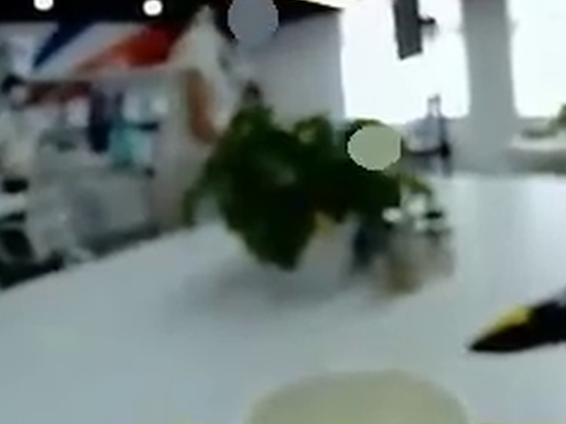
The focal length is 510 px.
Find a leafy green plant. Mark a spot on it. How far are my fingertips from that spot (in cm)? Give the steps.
Where the fingertips would meet: pixel (327, 414), depth ≈ 12.4 cm
Leafy green plant: pixel (281, 180), depth ≈ 72.6 cm
Forward = object depth − fingertip depth = 72.6 − 12.4 = 60.2 cm
Right of the fingertips ≈ -7.6 cm
Down from the fingertips ≈ -10.3 cm
Straight-line distance = √(forward² + right² + down²) = √(60.2² + (-7.6)² + (-10.3)²) = 61.5 cm
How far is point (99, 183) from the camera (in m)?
2.784
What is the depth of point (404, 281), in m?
0.805
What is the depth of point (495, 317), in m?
0.675
